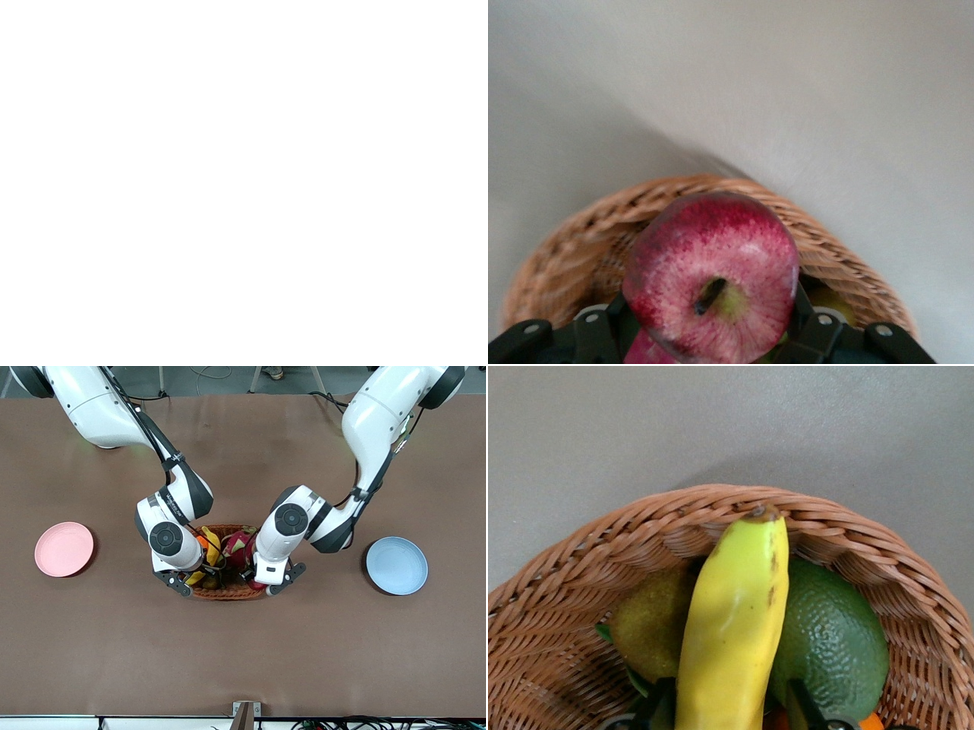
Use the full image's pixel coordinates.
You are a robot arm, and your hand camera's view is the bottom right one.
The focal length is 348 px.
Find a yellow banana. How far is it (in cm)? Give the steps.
Position in the image: (734, 610)
Opposite edges: (684, 638), (776, 647)
Span in the image = sqrt((776 - 684)^2 + (647 - 638)^2) = 92 px
True span ≈ 3.8 cm
Depth = focal length * true span / span in the image = 348 * 3.8 / 92 = 14.4 cm
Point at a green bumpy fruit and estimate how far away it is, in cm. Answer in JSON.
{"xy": [839, 636], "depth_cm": 15.2}
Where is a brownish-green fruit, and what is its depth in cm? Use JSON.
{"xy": [649, 628], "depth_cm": 16.5}
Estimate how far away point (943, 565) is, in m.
0.22
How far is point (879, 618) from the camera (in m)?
0.19
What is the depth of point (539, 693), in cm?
21.5
